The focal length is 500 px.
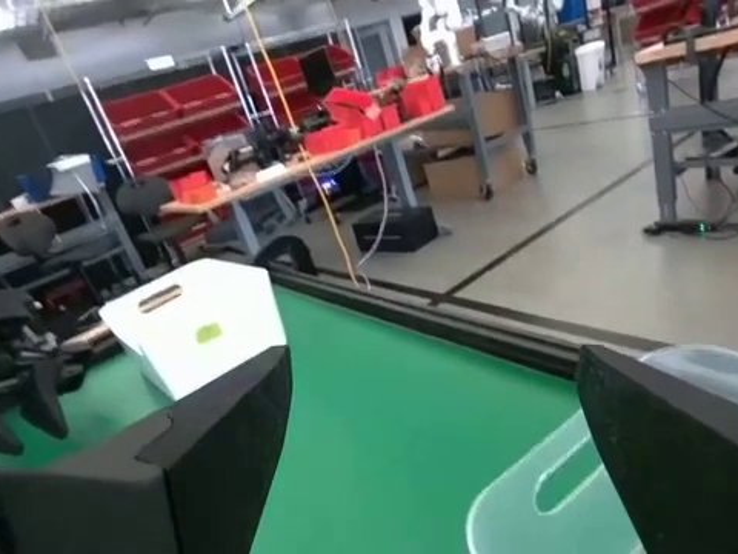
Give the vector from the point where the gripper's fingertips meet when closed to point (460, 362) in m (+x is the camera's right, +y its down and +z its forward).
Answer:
(0.061, 0.051, 0.294)

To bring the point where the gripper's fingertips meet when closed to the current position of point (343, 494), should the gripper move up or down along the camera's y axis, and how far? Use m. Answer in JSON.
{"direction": "down", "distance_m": 0.118}

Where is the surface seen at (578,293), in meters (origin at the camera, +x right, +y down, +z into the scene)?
(0.899, 0.069, 2.081)

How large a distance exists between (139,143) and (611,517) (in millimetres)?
4198

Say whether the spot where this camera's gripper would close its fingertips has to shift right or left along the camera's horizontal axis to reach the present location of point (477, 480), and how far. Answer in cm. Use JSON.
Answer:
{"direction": "right", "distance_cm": 5.0}

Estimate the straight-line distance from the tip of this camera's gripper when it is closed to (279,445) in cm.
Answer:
3.6

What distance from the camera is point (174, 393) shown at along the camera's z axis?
1.497ft

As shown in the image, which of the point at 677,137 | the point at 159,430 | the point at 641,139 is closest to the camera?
the point at 159,430

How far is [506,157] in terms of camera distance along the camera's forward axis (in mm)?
3754

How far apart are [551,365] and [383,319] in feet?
0.654

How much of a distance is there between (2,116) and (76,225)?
877mm

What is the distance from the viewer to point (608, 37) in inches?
208.04

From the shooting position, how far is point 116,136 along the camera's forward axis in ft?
12.200

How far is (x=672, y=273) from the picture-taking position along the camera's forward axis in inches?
79.03

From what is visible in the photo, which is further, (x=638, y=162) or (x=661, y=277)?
(x=638, y=162)

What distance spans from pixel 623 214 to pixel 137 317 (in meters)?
2.709

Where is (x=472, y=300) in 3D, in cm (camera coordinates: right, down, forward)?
(48.9, 11.2, 230.1)

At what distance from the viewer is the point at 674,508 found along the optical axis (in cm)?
7.4

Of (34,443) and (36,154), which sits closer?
(34,443)

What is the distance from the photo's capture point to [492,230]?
3046 millimetres

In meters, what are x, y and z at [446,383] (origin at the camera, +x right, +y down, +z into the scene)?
(0.061, 0.083, 0.383)

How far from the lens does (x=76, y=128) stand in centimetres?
373.0

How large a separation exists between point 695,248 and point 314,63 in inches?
132.80

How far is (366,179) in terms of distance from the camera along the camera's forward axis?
4412 millimetres

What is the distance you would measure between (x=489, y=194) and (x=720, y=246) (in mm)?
1754

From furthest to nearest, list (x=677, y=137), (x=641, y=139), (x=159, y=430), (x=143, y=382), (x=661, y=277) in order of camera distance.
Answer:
(x=641, y=139) → (x=677, y=137) → (x=661, y=277) → (x=143, y=382) → (x=159, y=430)
